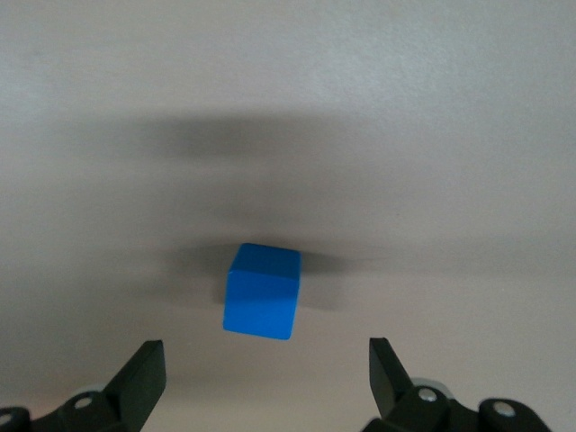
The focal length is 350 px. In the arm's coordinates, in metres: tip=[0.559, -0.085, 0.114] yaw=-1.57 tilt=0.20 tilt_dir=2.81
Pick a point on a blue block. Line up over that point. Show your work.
Blue block: pixel (263, 287)
Spot straight below the gripper: (281, 265)
Error right in the picture ~ -0.012 m
Error up in the picture ~ -0.011 m
Picture right, in the arm's axes = (cos(yaw), sin(yaw)) = (cos(-1.57), sin(-1.57)) = (0.001, -1.000)
Picture up, in the arm's axes = (-sin(yaw), cos(yaw)) = (1.000, 0.001)
Move = error right * picture right + error up * picture up = -0.012 * (0.001, -1.000) + (-0.011) * (1.000, 0.001) = (-0.011, 0.012) m
Target = tip + move = (0.559, -0.085) + (-0.011, 0.012) = (0.548, -0.073) m
Distance to move = sqrt((-0.011)**2 + 0.012**2) = 0.016 m
Already lined up (within 0.02 m)? 0.016 < 0.02, so yes
